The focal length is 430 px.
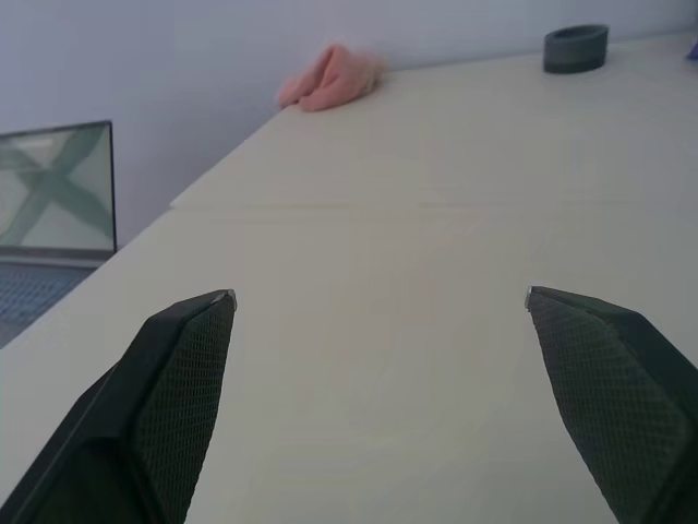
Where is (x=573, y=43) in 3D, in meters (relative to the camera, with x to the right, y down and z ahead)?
(0.238, -0.237, 0.455)

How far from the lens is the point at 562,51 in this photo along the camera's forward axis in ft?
1.52

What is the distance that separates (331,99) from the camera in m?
0.57

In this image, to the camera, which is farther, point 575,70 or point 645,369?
point 575,70

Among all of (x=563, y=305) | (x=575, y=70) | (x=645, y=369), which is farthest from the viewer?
(x=575, y=70)

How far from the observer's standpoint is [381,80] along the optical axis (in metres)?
0.63

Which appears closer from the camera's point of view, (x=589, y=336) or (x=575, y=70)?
(x=589, y=336)

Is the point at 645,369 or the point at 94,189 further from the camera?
the point at 94,189

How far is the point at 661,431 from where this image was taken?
60 mm

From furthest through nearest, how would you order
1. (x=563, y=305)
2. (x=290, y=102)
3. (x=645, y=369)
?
1. (x=290, y=102)
2. (x=563, y=305)
3. (x=645, y=369)

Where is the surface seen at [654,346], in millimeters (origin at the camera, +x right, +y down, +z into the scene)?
(48, 13, 66)

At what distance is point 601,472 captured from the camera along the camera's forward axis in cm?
7.4

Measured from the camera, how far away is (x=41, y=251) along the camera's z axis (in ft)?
2.44

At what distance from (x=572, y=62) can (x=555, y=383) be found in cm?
48.7

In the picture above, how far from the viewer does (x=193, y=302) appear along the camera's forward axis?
0.284ft

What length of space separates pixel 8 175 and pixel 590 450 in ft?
3.16

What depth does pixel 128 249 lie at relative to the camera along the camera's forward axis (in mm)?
384

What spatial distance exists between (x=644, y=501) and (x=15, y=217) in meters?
0.95

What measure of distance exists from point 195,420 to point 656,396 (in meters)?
0.07

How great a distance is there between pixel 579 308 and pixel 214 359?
0.07m

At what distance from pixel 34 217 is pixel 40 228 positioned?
0.080ft

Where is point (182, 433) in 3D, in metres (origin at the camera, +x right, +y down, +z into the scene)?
(-0.027, 0.027, 0.069)

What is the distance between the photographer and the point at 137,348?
0.07 metres
